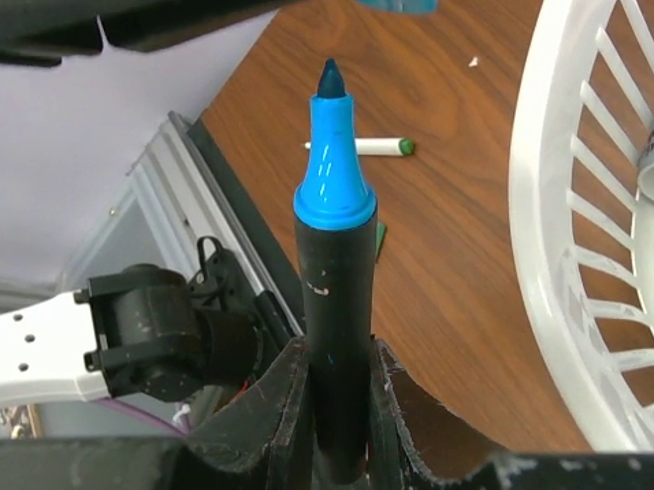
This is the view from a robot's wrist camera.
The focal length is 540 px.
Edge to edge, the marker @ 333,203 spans 1.4 cm.
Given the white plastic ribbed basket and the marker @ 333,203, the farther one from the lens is the white plastic ribbed basket.
